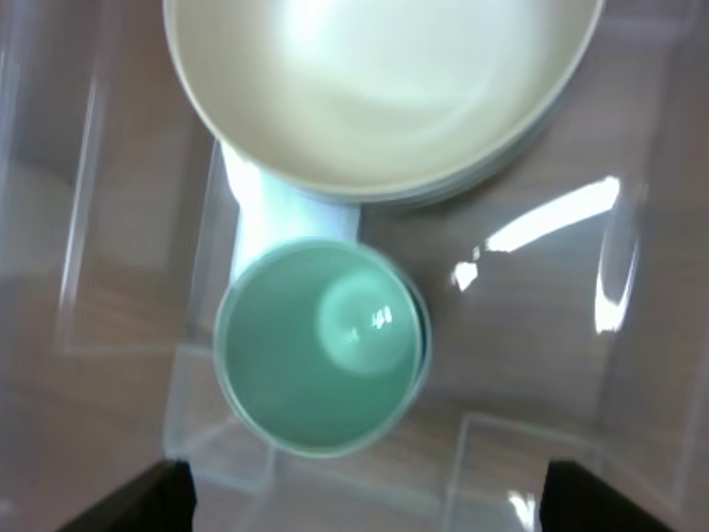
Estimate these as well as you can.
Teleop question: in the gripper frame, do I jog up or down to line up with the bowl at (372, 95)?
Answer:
up
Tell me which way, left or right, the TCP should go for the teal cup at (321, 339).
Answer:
left
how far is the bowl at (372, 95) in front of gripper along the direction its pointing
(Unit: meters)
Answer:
0.210 meters
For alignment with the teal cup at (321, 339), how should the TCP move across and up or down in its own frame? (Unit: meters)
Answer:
left: 0.020 meters, then down: 0.061 meters
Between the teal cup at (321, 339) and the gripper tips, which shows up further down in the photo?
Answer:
the gripper tips
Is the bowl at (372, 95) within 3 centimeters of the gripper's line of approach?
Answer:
no
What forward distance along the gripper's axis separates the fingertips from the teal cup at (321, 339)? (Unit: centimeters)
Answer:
16.3 centimeters
